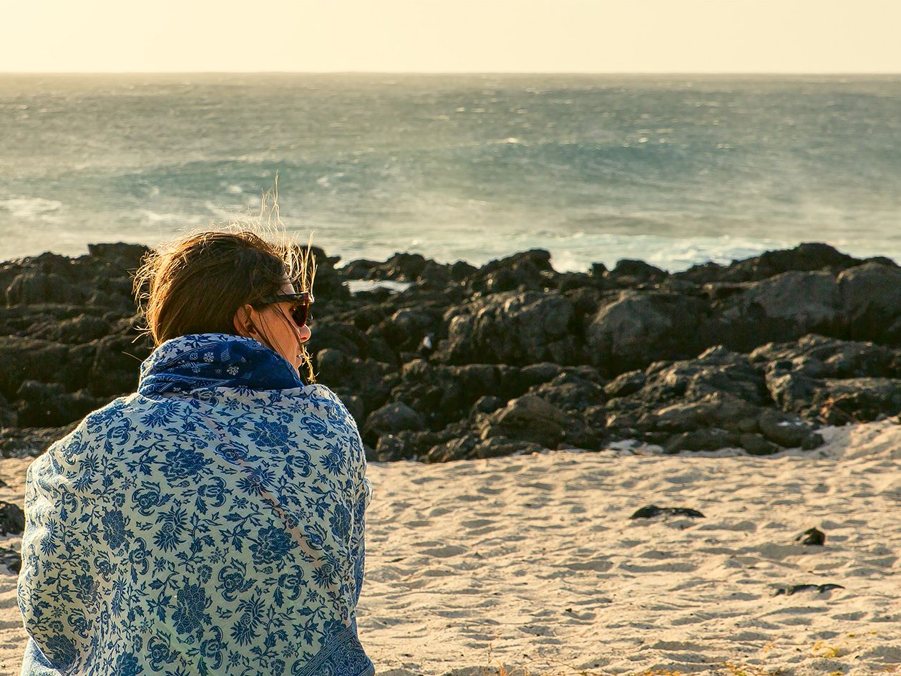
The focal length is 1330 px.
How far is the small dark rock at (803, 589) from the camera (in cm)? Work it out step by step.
Edge pixels: (772, 590), (843, 586)
True span ≈ 35.0 cm
Span in the image = sqrt((843 - 772)^2 + (590 - 586)^2) = 71 px
Distance from the camera = focal length * true span / span in the image = 1330 * 35.0 / 71 = 655.6 cm
